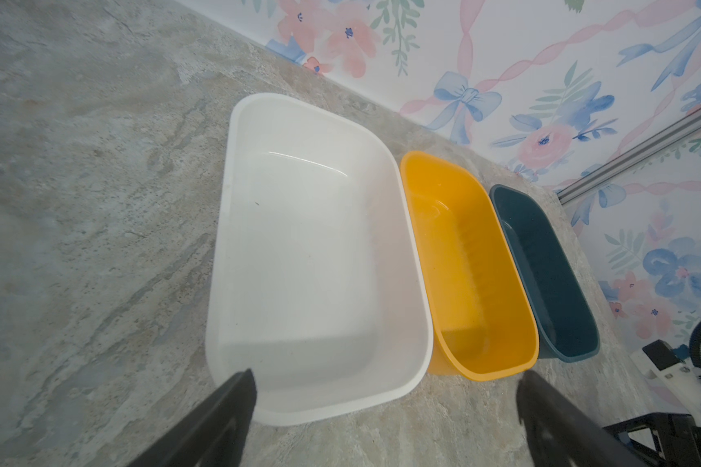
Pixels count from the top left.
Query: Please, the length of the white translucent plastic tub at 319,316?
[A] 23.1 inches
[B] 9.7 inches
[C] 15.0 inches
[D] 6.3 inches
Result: [B]
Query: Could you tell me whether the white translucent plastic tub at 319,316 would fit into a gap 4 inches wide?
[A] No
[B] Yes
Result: [A]
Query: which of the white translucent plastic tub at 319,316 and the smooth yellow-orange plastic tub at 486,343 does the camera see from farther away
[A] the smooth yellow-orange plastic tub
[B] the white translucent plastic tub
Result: [A]
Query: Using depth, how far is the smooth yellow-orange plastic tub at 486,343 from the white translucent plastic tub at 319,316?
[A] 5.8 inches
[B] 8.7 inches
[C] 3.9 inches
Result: [B]
